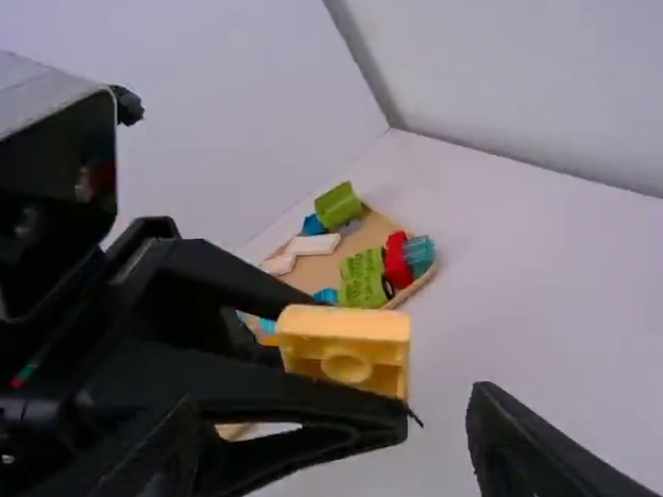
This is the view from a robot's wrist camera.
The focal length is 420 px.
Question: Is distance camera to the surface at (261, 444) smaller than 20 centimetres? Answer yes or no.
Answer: yes

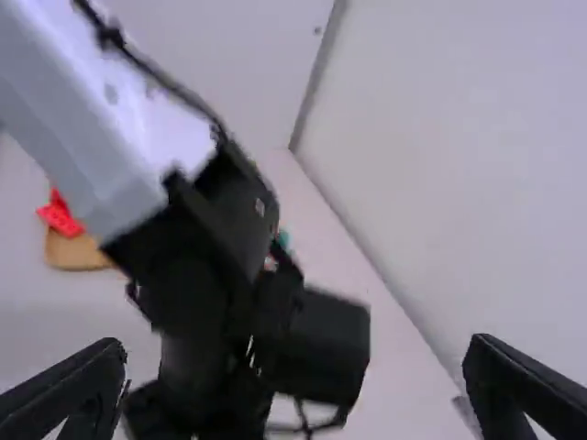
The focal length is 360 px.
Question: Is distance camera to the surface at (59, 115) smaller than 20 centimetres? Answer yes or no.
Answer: yes

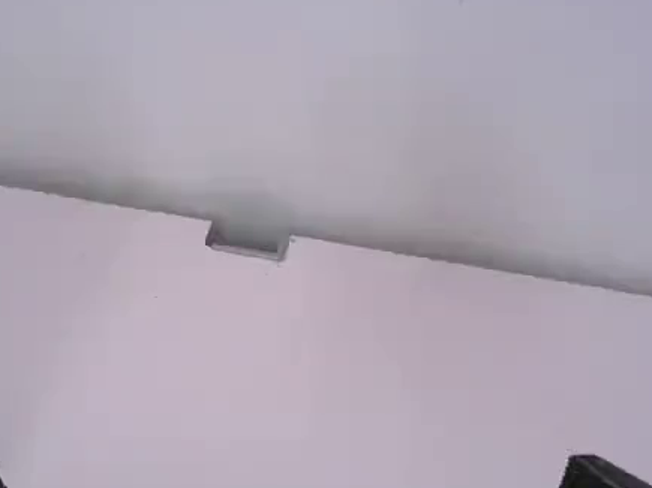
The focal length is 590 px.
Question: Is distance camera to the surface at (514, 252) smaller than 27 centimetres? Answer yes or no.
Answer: no

